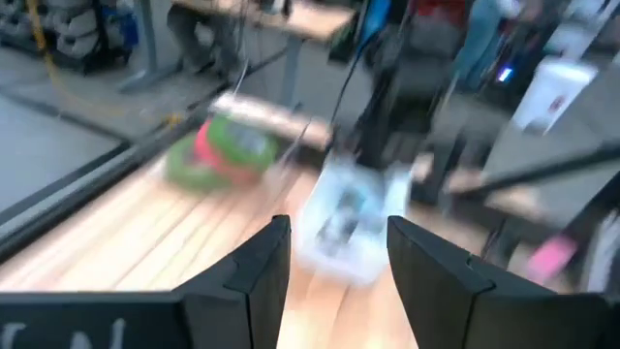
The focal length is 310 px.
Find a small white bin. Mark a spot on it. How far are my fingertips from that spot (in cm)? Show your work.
Where the fingertips would meet: at (341, 232), depth: about 11.0 cm
Small white bin: at (563, 77), depth: about 289.0 cm
Forward = object depth - fingertip depth = 289.0 - 11.0 = 278.0 cm
Right of the fingertips: about 232.6 cm
Down from the fingertips: about -95.4 cm
Total distance = sqrt(forward^2 + right^2 + down^2) = sqrt(278.0^2 + 232.6^2 + (-95.4)^2) = 374.8 cm
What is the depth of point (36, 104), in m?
2.08
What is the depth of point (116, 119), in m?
2.10
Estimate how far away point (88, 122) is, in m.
2.03
